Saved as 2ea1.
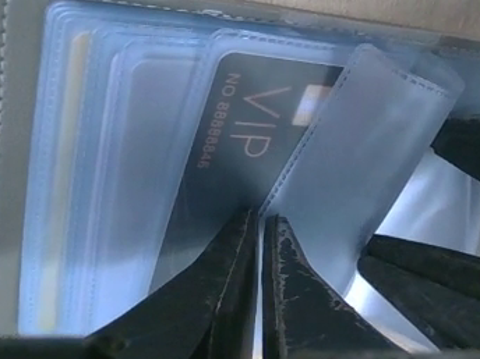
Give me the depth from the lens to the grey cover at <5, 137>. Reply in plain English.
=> 132 millimeters.
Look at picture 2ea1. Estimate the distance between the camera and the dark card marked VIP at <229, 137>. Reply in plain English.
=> 141 millimeters or so.
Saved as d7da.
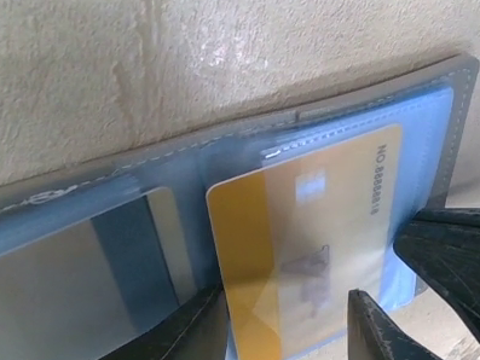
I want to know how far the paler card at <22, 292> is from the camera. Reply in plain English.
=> I'd estimate 127 millimeters.
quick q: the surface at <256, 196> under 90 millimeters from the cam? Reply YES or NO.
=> NO
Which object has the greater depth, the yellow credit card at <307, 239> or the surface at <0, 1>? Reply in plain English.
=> The farther one is the yellow credit card at <307, 239>.
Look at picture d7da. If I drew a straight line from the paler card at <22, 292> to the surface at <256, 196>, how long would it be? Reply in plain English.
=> Estimated: 59 millimeters.
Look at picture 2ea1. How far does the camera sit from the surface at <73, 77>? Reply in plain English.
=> That's 126 millimeters.
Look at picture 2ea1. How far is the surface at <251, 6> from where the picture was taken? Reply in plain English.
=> It's 127 millimeters away.
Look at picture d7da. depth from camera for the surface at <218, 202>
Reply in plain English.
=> It's about 128 millimeters away.
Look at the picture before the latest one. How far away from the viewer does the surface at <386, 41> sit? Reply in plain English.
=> Close to 140 millimeters.
